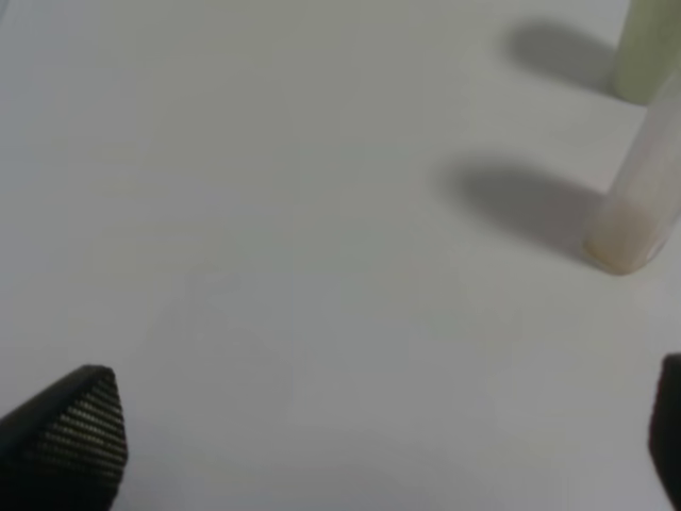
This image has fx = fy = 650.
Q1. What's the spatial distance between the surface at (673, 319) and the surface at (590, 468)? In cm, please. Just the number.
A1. 10.4

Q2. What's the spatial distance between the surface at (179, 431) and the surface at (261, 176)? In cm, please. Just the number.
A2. 17.9

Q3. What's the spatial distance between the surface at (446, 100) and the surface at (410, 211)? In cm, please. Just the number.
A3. 11.8

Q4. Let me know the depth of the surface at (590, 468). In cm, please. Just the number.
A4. 29.7

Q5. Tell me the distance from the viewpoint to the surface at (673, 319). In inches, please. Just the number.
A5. 13.8

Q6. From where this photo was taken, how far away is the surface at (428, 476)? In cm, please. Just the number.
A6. 29.5

